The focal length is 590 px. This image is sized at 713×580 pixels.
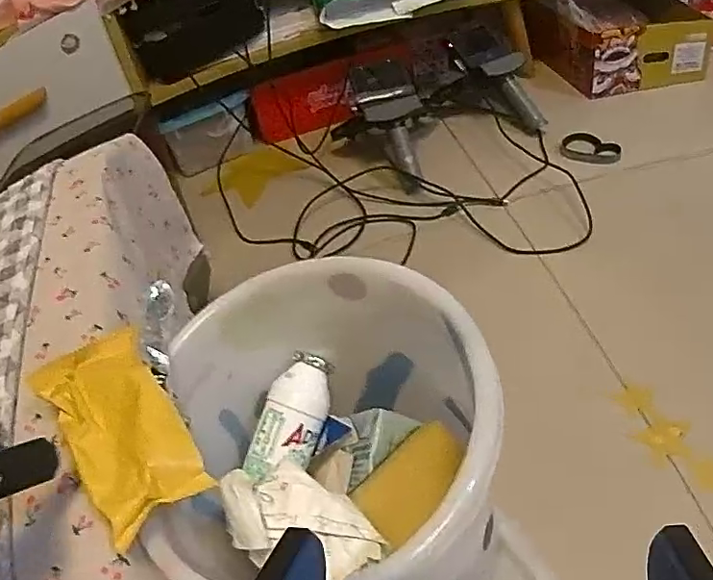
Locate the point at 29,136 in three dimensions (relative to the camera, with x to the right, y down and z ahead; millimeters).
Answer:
(-528, -258, 821)

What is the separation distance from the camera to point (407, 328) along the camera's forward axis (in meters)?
0.33

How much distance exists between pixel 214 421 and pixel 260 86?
74.4cm

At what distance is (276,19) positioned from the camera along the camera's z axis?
2.942ft

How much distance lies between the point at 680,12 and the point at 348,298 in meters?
1.00

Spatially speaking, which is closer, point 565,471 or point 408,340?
point 408,340

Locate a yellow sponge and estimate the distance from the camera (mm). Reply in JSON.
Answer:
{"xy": [413, 479], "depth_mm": 304}

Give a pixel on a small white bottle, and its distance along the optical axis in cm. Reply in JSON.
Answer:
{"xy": [293, 420], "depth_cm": 33.5}

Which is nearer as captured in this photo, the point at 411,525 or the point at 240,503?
the point at 240,503

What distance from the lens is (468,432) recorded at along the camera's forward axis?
0.35 meters

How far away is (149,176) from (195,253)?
12.9cm

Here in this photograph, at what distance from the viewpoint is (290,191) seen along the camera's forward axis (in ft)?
3.02

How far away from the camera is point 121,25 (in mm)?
780

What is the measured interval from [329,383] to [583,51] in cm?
81.5

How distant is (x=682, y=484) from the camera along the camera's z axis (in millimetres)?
478

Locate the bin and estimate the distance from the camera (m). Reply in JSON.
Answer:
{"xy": [474, 382], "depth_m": 0.248}

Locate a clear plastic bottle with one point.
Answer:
[157,306]

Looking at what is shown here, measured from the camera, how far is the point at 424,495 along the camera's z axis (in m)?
0.30

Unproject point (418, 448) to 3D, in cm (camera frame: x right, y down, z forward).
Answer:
(3.3, 8.7, 31.8)

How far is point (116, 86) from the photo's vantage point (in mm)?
819

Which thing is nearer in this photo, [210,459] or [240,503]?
[240,503]
